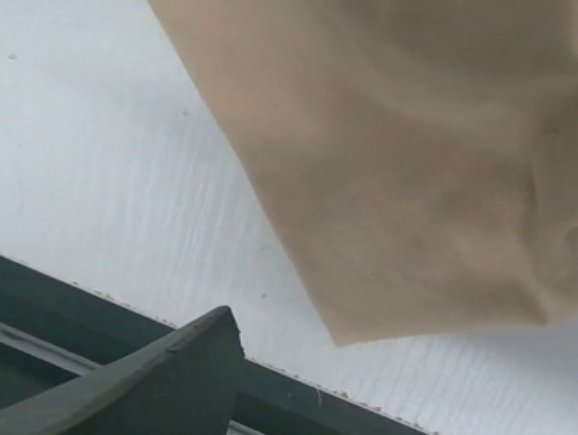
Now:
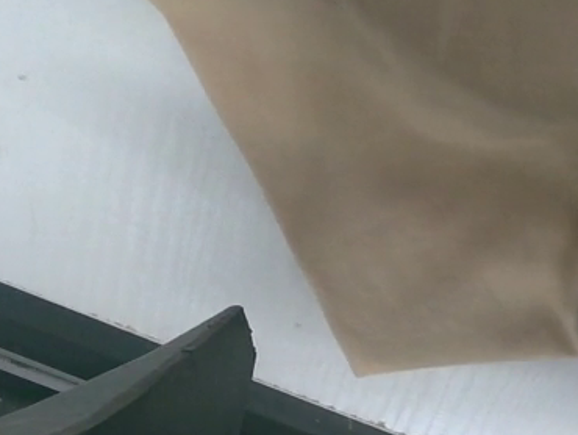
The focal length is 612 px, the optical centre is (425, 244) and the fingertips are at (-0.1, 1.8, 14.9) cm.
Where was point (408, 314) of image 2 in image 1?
[381, 283]
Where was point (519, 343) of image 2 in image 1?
[489, 312]
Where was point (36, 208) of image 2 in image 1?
[26, 182]
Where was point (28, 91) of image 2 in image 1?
[19, 70]
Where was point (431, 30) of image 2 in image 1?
out of view
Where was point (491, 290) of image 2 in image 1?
[460, 258]
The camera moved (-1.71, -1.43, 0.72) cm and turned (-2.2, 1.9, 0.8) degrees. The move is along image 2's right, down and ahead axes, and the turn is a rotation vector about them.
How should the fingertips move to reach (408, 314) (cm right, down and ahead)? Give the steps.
Match in image 1: (381, 283)
Lens distortion: small
Without the rotation = (381, 283) rotated by (2.2, -1.9, -0.8) degrees = (361, 260)
Parallax in y = 260 - 314 = -54 px
Pixels from centre = 260 - 244 = 16 px
Depth = (focal length * move down - pixels from centre * move ahead) / parallax = (612 * (-1.43) - 16 * 0.72) / (-54) = (-875.16 - 11.52) / (-54) = -886.68 / (-54) = 16.4 cm
Right of the camera = (x - centre x) * depth / focal length = (408 - 425) * 16.4 / 612 = -0.5 cm
Down from the camera = (y - centre y) * depth / focal length = (314 - 244) * 16.4 / 612 = 1.9 cm
Offset = (right, down, depth) - fingertips = (-0.5, 1.9, 16.4) - (-0.1, 1.8, 14.9) = (-0.4, 0.1, 1.5) cm
Between the fingers? maybe
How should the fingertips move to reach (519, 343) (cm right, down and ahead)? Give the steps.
Match in image 1: (489, 312)
Lens distortion: small
Without the rotation = (489, 312) rotated by (2.2, -1.9, -0.8) degrees = (469, 287)
Parallax in y = 287 - 343 = -56 px
Pixels from centre = 287 - 244 = 43 px
Depth = (focal length * move down - pixels from centre * move ahead) / parallax = (612 * (-1.43) - 43 * 0.72) / (-56) = (-875.16 - 30.96) / (-56) = -906.12 / (-56) = 16.2 cm
Right of the camera = (x - centre x) * depth / focal length = (519 - 425) * 16.2 / 612 = 2.5 cm
Down from the camera = (y - centre y) * depth / focal length = (343 - 244) * 16.2 / 612 = 2.6 cm
Offset = (right, down, depth) - fingertips = (2.5, 2.6, 16.2) - (-0.1, 1.8, 14.9) = (2.6, 0.8, 1.3) cm
Between the fingers? maybe
